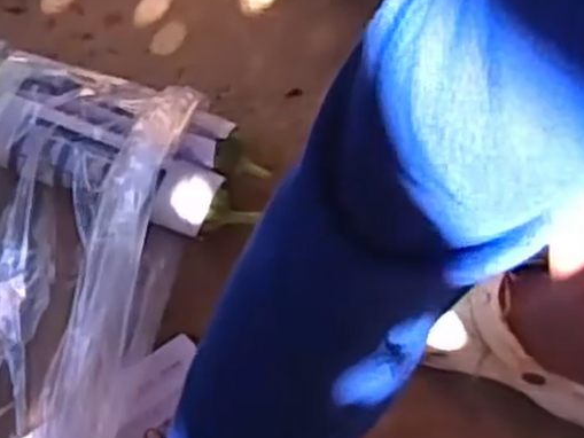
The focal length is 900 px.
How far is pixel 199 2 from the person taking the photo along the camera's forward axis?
860 millimetres

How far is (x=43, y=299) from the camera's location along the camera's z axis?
2.068 ft

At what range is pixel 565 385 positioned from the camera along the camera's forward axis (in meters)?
0.64

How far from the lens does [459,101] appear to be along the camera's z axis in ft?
0.90

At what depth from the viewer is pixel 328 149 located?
0.32 meters

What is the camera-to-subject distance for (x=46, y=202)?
693 millimetres

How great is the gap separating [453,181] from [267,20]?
24.08 inches

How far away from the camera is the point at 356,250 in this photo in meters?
0.33

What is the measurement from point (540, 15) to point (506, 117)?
3.1 cm

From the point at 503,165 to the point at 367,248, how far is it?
0.207 ft

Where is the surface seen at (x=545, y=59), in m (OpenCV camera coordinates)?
(0.067, -0.043, 0.256)

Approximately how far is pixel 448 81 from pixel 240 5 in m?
0.63

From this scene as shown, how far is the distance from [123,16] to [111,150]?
8.04 inches

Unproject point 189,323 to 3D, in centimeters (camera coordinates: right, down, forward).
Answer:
(-8.1, 8.1, 69.3)

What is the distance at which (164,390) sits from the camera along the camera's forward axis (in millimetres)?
633

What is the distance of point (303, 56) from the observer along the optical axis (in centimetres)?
84.8

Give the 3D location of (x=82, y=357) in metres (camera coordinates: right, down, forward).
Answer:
(-0.146, 0.096, 0.607)
